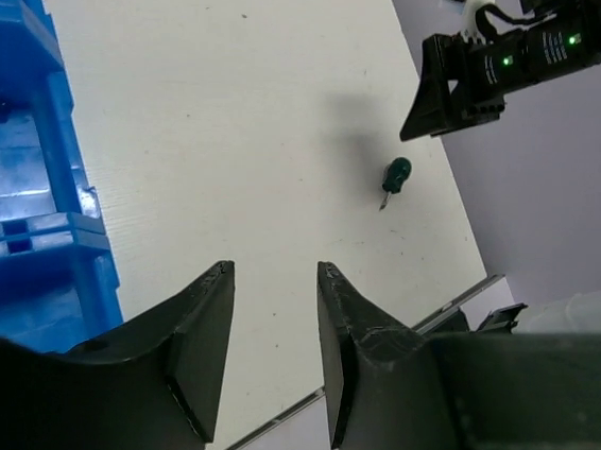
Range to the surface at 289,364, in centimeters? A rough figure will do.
47 cm
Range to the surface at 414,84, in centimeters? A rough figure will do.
79 cm
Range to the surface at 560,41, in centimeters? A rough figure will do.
38 cm
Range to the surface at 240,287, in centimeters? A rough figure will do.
45 cm
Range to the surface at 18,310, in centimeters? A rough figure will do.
32 cm
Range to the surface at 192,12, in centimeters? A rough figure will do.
50 cm
